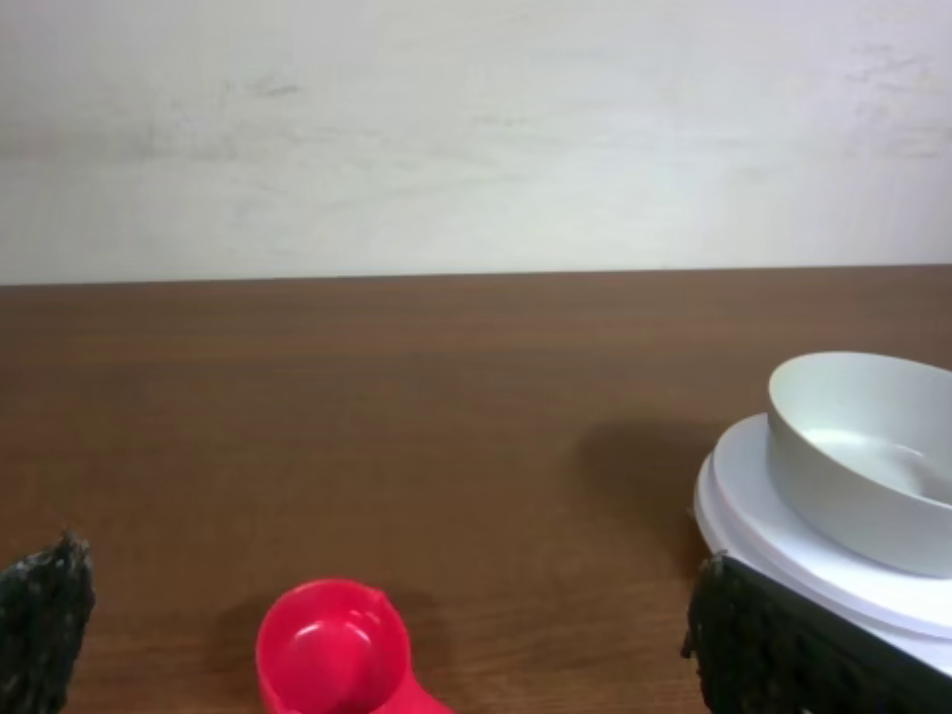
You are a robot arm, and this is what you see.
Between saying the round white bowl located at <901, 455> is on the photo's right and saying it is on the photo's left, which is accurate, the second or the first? the first
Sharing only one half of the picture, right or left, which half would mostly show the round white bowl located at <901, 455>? right
